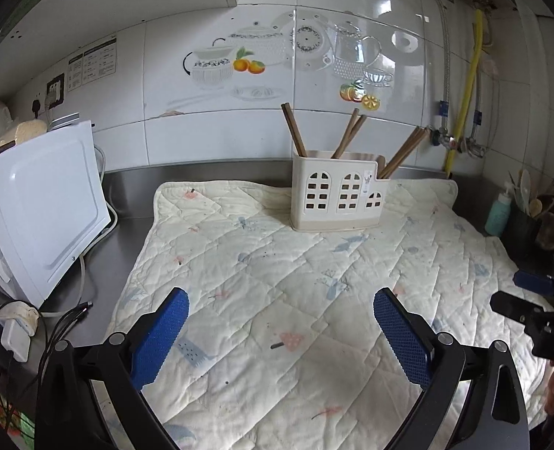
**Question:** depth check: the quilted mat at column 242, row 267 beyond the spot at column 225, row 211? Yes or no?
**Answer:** No.

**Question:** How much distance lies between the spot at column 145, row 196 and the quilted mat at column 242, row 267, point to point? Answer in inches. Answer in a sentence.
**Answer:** The real-world distance between the spot at column 145, row 196 and the quilted mat at column 242, row 267 is approximately 12.8 inches.

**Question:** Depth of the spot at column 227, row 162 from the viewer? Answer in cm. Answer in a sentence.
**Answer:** In camera coordinates, the spot at column 227, row 162 has a depth of 46.1 centimetres.

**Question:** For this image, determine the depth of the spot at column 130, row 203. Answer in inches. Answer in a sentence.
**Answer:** The spot at column 130, row 203 has a depth from the camera of 19.1 inches.

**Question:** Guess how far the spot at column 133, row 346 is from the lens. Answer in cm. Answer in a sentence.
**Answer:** The spot at column 133, row 346 lies at roughly 6.2 centimetres from the camera.

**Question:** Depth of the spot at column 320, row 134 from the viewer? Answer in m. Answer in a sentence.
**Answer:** Looking through the camera, the spot at column 320, row 134 is about 0.466 metres away.

